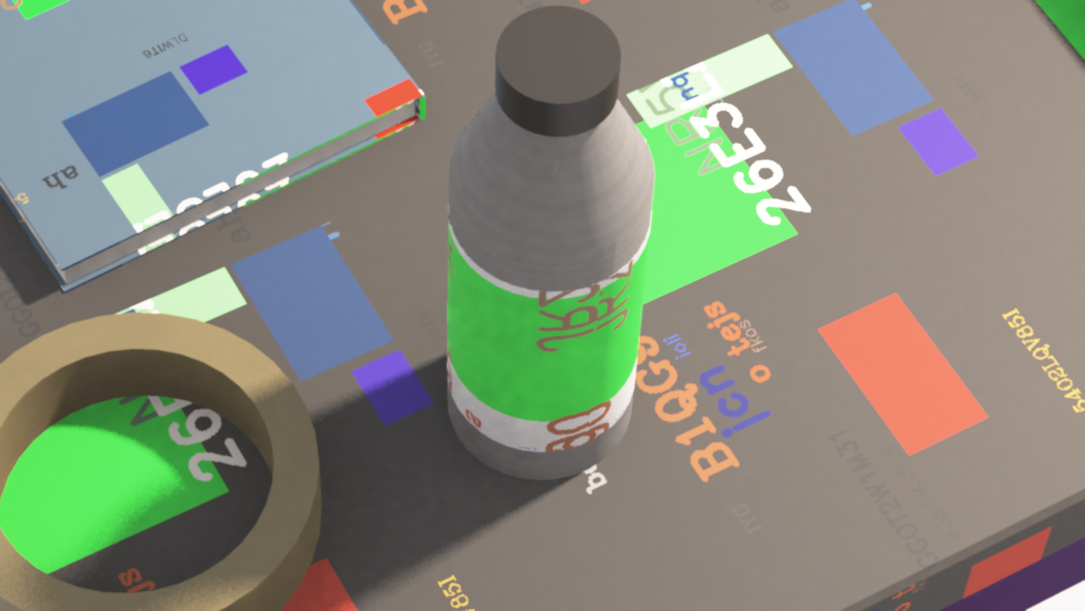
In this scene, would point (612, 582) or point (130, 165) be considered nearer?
point (612, 582)

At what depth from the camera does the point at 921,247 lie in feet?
2.921

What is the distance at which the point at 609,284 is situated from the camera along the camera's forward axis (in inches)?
30.38

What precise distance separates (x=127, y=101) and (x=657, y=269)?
0.164 metres

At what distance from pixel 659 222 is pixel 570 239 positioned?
0.474 ft

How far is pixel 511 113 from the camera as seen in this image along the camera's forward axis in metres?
0.731

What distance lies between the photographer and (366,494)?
2.750ft

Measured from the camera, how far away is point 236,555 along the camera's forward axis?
0.799 m

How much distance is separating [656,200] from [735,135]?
3.5 centimetres

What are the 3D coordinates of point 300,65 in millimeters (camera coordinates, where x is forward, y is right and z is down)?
(906, -72, -71)

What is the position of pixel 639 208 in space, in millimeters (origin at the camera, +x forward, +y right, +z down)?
(759, 24, -24)

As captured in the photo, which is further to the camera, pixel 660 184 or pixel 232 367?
pixel 660 184

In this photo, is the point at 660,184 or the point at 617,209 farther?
the point at 660,184

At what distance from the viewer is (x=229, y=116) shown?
89.5 cm

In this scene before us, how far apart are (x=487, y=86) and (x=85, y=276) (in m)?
0.136

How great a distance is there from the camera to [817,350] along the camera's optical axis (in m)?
0.869

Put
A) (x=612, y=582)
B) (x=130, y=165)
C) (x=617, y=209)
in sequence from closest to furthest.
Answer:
(x=617, y=209) < (x=612, y=582) < (x=130, y=165)

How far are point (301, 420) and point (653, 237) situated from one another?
0.129m

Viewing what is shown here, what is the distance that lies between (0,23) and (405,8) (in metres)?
0.123

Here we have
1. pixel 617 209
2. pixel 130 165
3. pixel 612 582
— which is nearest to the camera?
pixel 617 209

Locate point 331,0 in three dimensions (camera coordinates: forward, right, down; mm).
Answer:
(921, -64, -92)

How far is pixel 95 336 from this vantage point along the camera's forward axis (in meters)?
0.836

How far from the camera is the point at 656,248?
88.7 cm
